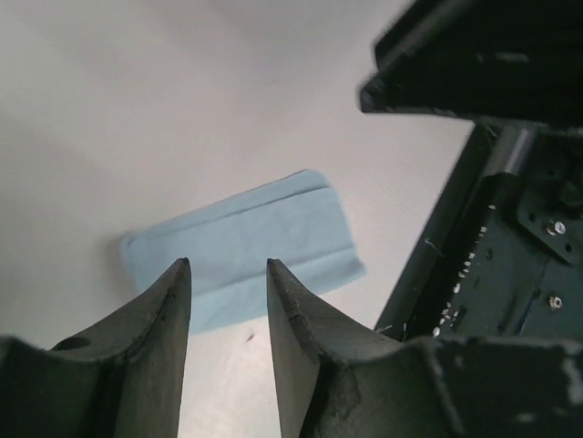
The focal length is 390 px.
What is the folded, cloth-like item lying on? It is lying on a pale, flat surface.
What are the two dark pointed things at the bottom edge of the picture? your gripper's fingers
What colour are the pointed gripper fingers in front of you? black
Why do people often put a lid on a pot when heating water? A lid keeps the heat in, so the water boils sooner.
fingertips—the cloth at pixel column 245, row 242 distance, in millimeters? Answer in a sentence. The cloth at pixel column 245, row 242 lies roughly 79 millimetres from the fingertips.
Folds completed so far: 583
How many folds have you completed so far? You have completed 583 folds so far.
